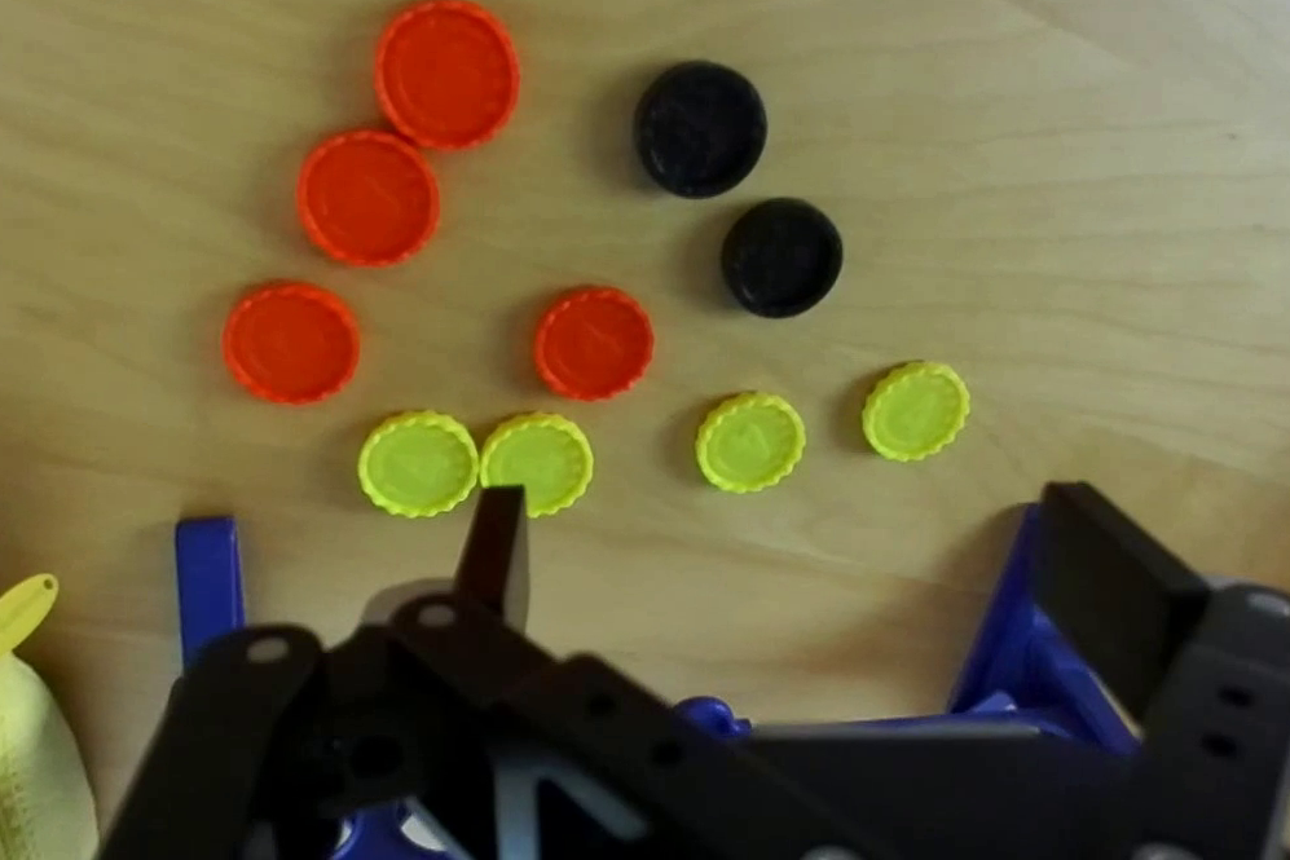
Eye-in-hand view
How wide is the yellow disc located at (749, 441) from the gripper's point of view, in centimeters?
Roughly 3.2 centimeters.
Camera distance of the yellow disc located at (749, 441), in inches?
Roughly 10.9 inches.
